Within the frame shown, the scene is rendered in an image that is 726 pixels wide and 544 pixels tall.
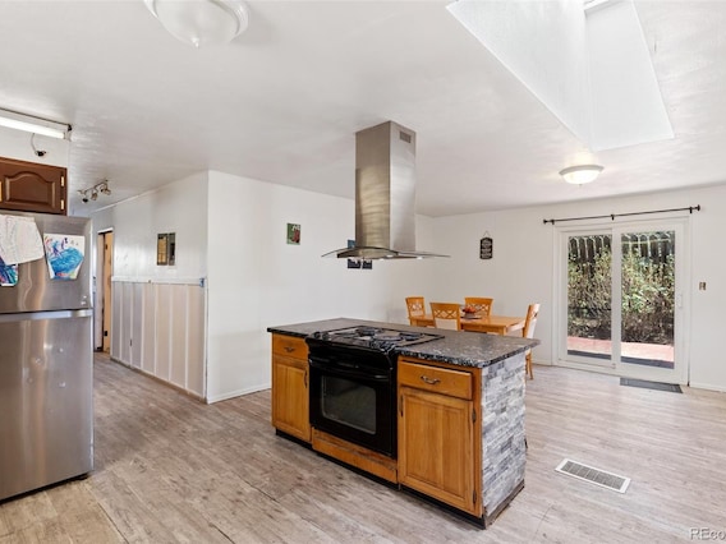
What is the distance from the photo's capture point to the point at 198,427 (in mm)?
3390

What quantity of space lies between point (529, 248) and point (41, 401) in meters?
5.92

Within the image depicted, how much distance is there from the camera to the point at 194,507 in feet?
7.34

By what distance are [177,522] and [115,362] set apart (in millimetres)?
4456

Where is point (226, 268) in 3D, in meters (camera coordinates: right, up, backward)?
(-1.46, 0.03, -4.14)

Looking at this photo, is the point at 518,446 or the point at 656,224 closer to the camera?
the point at 518,446

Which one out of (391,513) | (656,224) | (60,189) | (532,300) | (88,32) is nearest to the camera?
(88,32)

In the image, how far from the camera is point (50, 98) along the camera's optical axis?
2.37 metres

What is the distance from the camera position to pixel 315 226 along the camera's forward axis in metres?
5.04

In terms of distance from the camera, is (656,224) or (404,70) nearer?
(404,70)

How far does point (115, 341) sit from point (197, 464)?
395 cm

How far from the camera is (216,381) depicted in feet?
13.3

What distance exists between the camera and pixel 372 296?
5.89 meters

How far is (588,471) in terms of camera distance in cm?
263

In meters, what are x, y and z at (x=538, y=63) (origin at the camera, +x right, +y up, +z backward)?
(1.04, 1.24, -2.30)

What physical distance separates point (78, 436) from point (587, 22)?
4648mm

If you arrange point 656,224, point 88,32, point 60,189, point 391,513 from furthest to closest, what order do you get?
point 656,224, point 60,189, point 391,513, point 88,32

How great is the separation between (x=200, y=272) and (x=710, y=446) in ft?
15.7

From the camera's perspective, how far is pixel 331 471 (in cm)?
263

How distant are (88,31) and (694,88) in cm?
323

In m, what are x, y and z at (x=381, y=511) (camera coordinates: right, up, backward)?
(0.10, -1.36, -2.20)

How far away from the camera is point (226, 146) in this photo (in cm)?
327
